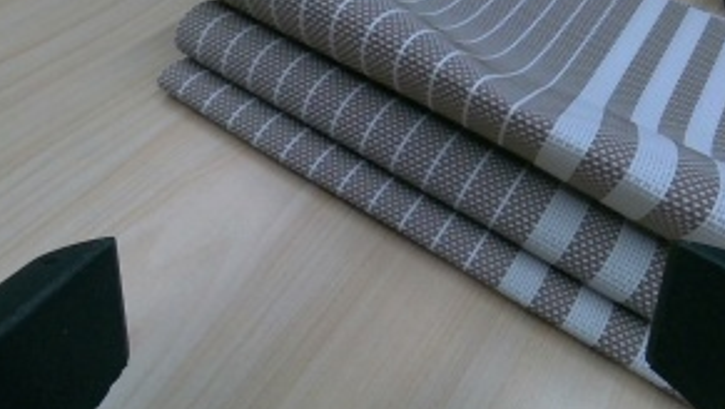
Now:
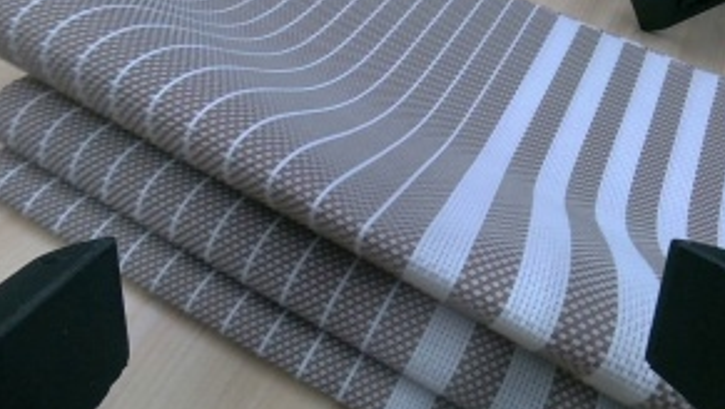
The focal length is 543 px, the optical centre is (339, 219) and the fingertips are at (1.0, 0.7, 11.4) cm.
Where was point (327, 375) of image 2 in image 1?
[457, 246]
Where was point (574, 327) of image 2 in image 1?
[684, 189]
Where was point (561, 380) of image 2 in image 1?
[662, 251]
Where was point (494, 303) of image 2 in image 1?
[619, 168]
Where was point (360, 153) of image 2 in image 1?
[494, 68]
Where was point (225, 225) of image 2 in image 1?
[380, 119]
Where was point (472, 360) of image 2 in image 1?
[585, 232]
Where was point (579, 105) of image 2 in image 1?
[669, 62]
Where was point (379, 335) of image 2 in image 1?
[507, 211]
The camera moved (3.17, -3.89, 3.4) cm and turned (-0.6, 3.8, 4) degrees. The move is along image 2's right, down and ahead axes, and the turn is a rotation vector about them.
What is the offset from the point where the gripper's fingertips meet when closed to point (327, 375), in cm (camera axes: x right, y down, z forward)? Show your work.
In image 1: (457, 246)
Lens distortion: small
Corrected for the turn = (457, 246) rotated by (0.6, -3.8, -4) degrees = (421, 233)
Shift in y = 233 - 375 = -142 px
Pixels from centre = 233 - 219 = 14 px
Depth = (focal length * move down - pixels from centre * move ahead) / shift = (543 * (-3.89) - 14 * 3.4) / (-142) = (-2112.27 - 47.6) / (-142) = -2159.87 / (-142) = 15.2 cm
Right of the camera = (x - centre x) * depth / focal length = (327 - 339) * 15.2 / 543 = -0.3 cm
Down from the camera = (y - centre y) * depth / focal length = (375 - 219) * 15.2 / 543 = 4.4 cm
From the fingertips = (right, down, depth) - fingertips = (-0.3, 4.4, 15.2) - (1.0, 0.7, 11.4) = (-1.3, 3.7, 3.8) cm
Is that point where the fingertips would close? no
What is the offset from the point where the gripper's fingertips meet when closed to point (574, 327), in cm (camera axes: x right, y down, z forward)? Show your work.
In image 1: (684, 189)
Lens distortion: small
Corrected for the turn = (684, 189) rotated by (0.6, -3.8, -4) degrees = (633, 163)
Shift in y = 163 - 327 = -164 px
Pixels from centre = 163 - 219 = -56 px
Depth = (focal length * move down - pixels from centre * move ahead) / shift = (543 * (-3.89) - (-56) * 3.4) / (-164) = (-2112.27 - (-190.4)) / (-164) = -1921.87 / (-164) = 11.7 cm
Right of the camera = (x - centre x) * depth / focal length = (574 - 339) * 11.7 / 543 = 5.1 cm
Down from the camera = (y - centre y) * depth / focal length = (327 - 219) * 11.7 / 543 = 2.3 cm
From the fingertips = (right, down, depth) - fingertips = (5.1, 2.3, 11.7) - (1.0, 0.7, 11.4) = (4.1, 1.6, 0.3) cm
Is that point where the fingertips would close? maybe
